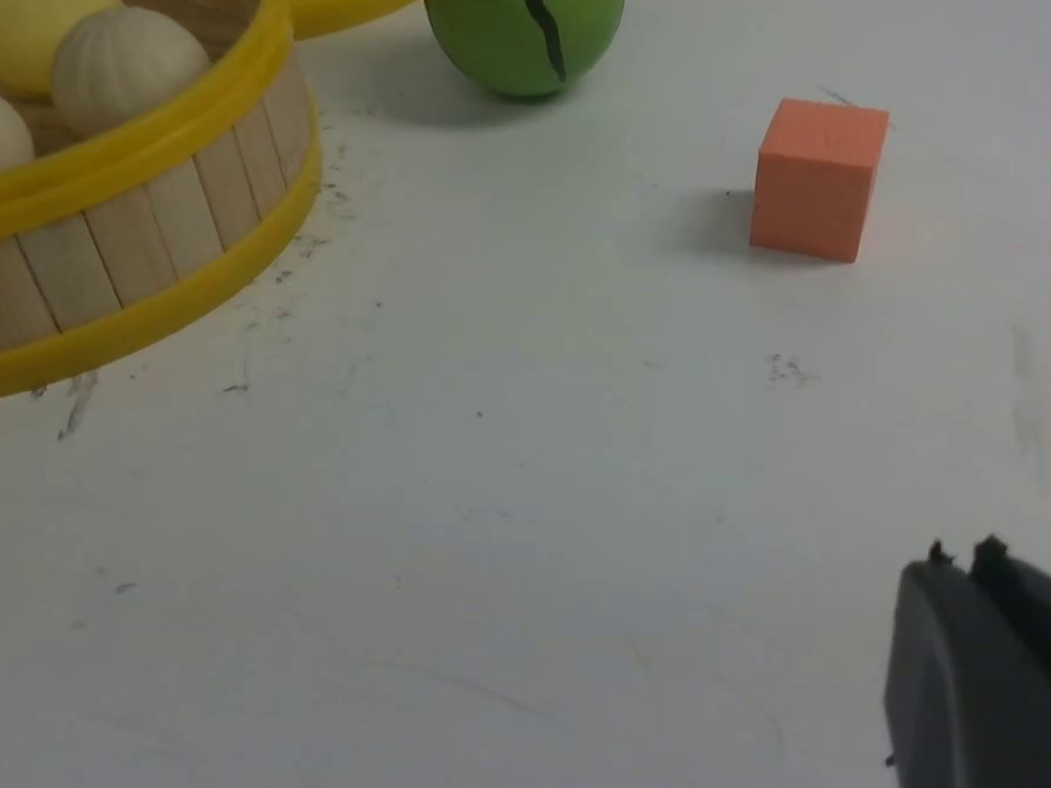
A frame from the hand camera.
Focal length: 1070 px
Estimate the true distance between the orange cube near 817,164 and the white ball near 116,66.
0.22m

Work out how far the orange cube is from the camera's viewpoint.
0.32m

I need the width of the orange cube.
0.03m

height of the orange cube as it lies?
0.04m

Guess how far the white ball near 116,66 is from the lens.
0.34m

